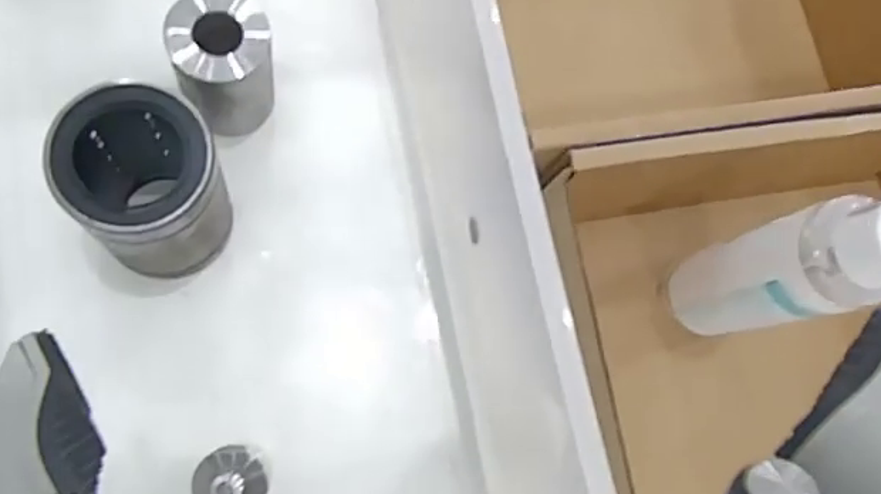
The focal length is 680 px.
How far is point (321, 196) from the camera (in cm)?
29.4
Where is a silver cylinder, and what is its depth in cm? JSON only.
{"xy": [219, 56], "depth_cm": 24.5}
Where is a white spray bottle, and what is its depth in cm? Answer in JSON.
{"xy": [833, 261], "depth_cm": 21.5}
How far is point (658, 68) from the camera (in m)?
0.33
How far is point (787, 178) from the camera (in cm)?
30.7
